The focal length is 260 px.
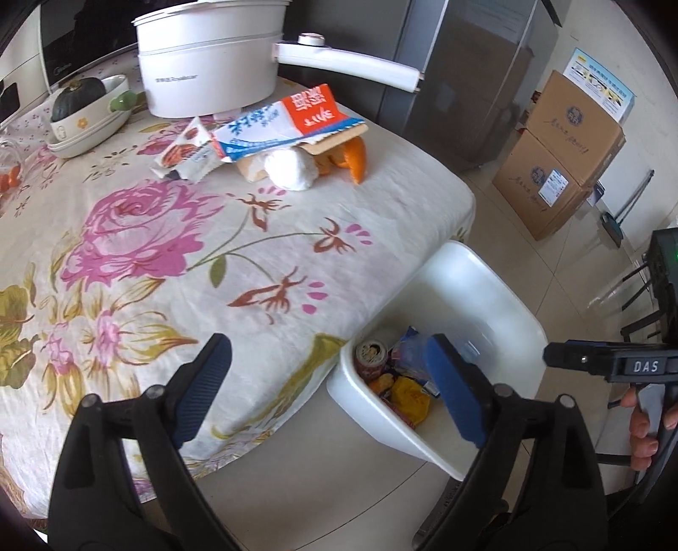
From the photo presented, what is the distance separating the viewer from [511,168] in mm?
785

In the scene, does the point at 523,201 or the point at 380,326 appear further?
the point at 523,201

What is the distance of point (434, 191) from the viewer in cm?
26.8

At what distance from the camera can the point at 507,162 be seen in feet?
2.624

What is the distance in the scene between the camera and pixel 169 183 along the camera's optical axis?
0.219 metres

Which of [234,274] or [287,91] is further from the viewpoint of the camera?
[287,91]

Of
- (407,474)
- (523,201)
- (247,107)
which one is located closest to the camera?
(247,107)

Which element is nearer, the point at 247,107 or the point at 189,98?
the point at 189,98

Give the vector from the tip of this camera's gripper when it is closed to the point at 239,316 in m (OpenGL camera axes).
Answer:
(-0.057, 0.002, -0.031)

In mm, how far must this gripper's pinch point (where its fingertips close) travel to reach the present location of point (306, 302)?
46

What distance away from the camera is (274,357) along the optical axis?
15.0cm

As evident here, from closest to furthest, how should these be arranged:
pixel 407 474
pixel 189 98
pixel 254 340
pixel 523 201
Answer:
pixel 254 340 < pixel 189 98 < pixel 407 474 < pixel 523 201

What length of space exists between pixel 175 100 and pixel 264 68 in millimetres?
128

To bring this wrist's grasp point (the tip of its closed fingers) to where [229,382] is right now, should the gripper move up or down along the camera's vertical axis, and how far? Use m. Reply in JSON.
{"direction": "down", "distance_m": 0.035}

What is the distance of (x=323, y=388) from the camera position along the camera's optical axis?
42.2 cm

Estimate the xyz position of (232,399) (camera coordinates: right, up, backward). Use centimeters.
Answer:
(-5.7, -7.8, -13.2)

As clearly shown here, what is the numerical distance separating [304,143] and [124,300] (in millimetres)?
192

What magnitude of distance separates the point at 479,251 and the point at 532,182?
0.431 meters

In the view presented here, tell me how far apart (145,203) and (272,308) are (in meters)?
0.169

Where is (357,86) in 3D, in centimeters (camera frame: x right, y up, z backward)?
(6.5, 38.7, -45.9)

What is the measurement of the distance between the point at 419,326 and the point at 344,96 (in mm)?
515

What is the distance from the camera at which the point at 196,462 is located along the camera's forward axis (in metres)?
0.121

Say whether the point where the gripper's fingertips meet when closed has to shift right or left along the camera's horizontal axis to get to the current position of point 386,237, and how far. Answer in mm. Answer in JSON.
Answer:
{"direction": "right", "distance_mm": 51}

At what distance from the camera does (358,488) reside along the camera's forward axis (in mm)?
333

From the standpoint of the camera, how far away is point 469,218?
296 millimetres

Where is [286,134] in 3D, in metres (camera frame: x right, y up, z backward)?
(-0.038, 0.122, -0.215)

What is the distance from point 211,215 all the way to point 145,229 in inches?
2.49
